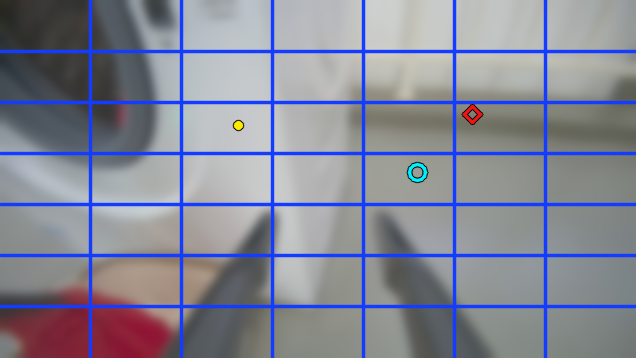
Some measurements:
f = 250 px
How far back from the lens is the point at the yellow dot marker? 199 millimetres
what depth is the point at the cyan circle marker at 702 millimetres
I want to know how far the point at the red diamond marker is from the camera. 803 millimetres
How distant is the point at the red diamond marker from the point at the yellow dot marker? 862 millimetres
